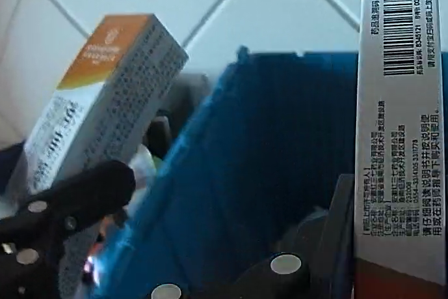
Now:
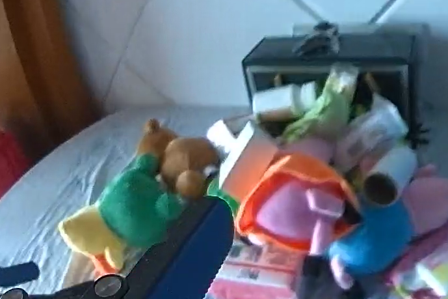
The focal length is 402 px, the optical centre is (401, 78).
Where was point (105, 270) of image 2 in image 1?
out of view
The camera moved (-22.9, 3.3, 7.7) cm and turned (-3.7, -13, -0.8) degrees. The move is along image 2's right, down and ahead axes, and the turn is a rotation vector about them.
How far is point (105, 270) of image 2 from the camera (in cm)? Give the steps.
Same point in image 1: out of view, so can't triangulate
Estimated depth ≈ 36.3 cm
